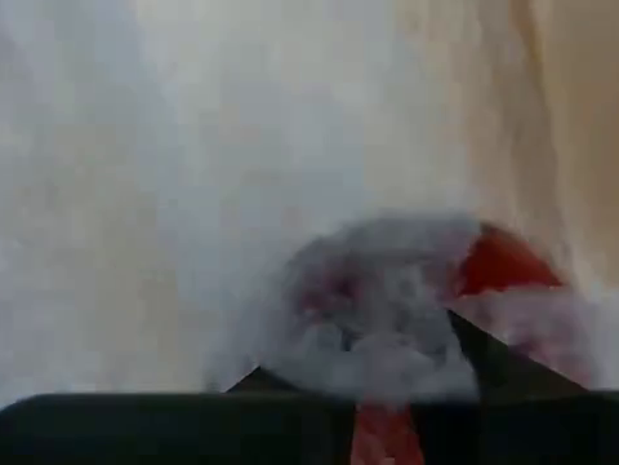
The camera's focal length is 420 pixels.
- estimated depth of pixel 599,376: 0.205 meters.
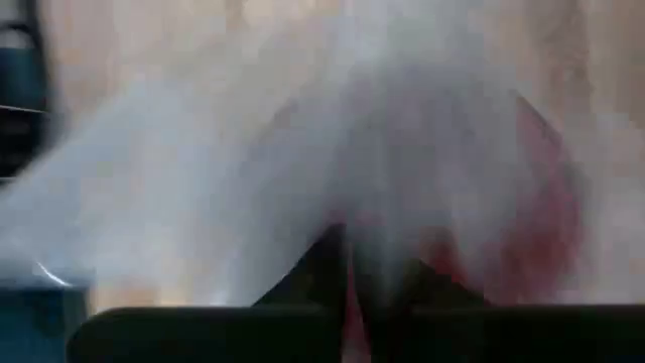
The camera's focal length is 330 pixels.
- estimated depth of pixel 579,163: 0.173 meters.
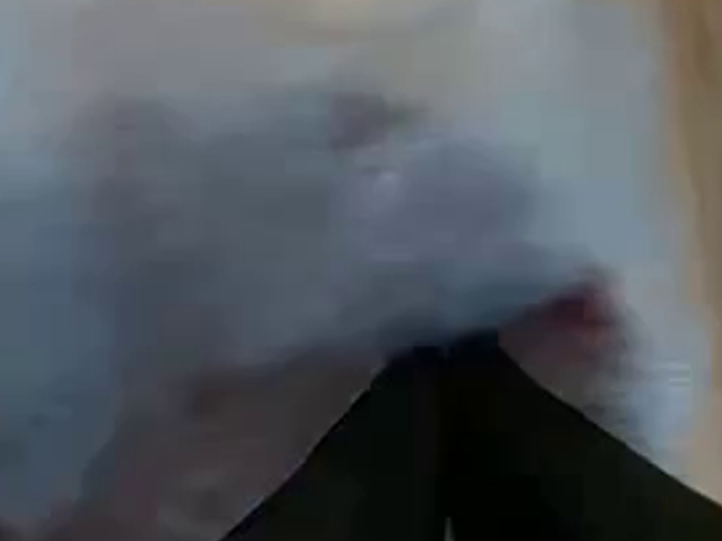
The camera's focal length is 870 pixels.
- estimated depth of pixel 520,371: 0.094 meters.
